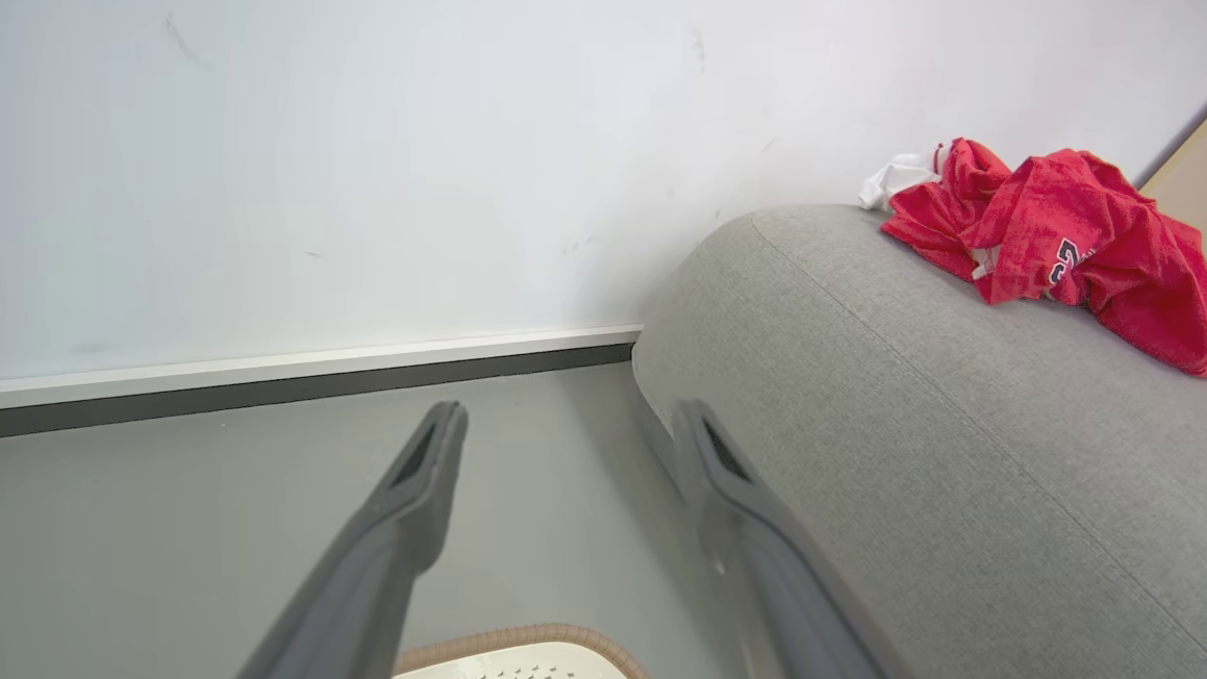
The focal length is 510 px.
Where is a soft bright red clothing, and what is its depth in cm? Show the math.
Position in the image: (1069, 226)
Edge pixels: (1053, 299), (1102, 161)
Apparent span = √((1102 - 1053)² + (299 - 161)²) = 146 px
True span ≈ 11.2 cm
Depth = focal length · true span / apparent span = 510 · 11.2 / 146 = 39.1 cm
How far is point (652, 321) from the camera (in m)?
0.593
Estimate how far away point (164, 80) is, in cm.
35.8
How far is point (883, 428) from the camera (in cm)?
36.7
